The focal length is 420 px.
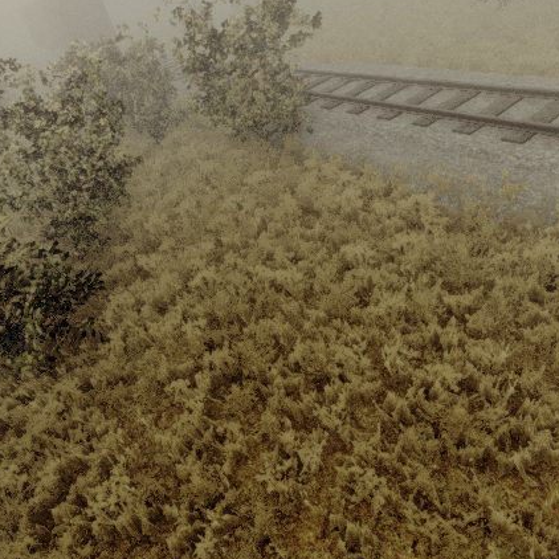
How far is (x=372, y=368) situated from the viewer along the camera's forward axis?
609 centimetres

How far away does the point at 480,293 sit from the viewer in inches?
231

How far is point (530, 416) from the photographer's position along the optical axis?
4.90 m

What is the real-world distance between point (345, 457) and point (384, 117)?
8.15m

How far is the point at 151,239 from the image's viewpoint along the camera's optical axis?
9165 mm

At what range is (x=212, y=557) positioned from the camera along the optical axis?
4.73 meters

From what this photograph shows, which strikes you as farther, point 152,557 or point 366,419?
point 366,419

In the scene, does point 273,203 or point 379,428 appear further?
point 273,203

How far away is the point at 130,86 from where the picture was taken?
45.9ft

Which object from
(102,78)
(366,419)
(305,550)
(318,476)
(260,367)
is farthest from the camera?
(102,78)

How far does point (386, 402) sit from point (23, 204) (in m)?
8.01

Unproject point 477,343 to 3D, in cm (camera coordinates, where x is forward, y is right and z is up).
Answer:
(581, 253, -79)

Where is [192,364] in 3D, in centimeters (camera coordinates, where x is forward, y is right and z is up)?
(660, -136, -128)

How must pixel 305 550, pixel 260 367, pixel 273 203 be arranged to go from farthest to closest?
pixel 273 203
pixel 260 367
pixel 305 550

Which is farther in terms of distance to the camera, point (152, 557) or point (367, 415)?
point (367, 415)

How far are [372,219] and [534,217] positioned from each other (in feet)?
8.54

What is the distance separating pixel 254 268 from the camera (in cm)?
793

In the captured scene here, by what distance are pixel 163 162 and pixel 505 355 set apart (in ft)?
34.8

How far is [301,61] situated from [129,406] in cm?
1673

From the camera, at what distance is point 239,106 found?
10428mm

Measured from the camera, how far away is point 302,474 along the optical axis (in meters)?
5.24

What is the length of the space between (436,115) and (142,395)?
8571 millimetres

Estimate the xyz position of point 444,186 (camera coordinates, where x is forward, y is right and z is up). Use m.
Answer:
(7.98, 3.03, 1.77)
